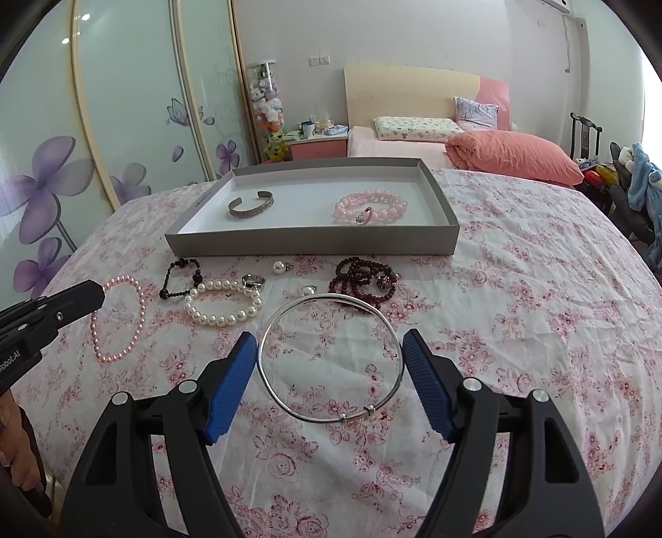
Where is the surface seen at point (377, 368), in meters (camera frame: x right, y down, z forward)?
(0.032, 0.066, 0.159)

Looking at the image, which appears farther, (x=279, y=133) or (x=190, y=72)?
(x=279, y=133)

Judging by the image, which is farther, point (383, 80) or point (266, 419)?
point (383, 80)

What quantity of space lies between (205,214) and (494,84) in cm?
249.1

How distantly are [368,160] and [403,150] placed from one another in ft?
4.04

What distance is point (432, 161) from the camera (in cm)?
124.6

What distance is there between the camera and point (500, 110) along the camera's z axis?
5.084ft

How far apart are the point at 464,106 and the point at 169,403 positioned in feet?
7.61

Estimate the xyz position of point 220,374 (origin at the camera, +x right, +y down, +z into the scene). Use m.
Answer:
(-0.040, 0.038, 0.081)

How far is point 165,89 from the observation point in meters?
0.93

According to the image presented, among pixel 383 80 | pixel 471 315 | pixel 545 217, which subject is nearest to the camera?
pixel 471 315

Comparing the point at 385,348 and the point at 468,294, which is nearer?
the point at 385,348

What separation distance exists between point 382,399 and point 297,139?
2029 mm

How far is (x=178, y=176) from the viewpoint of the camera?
3.969 ft

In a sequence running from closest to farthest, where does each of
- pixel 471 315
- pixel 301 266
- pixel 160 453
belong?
pixel 160 453
pixel 471 315
pixel 301 266

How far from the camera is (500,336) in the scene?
0.16m

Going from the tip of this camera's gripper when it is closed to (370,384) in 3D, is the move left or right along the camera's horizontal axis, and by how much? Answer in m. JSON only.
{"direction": "right", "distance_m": 0.025}

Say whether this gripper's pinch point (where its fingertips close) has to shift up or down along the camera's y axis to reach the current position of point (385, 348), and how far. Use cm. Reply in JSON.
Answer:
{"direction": "down", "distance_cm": 1.9}

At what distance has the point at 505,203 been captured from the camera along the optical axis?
1.005 ft

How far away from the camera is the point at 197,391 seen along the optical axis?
69 mm

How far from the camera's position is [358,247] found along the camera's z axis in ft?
0.78

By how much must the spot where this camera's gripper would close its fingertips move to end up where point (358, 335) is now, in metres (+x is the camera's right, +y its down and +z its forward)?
(0.019, 0.012, 0.051)

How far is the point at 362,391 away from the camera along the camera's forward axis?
0.484 ft

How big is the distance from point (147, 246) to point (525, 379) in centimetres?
47.2

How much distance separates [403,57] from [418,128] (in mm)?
753

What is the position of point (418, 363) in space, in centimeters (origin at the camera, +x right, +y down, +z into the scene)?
(3.4, 3.7, 9.0)

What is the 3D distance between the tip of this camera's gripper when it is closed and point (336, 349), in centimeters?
4.9
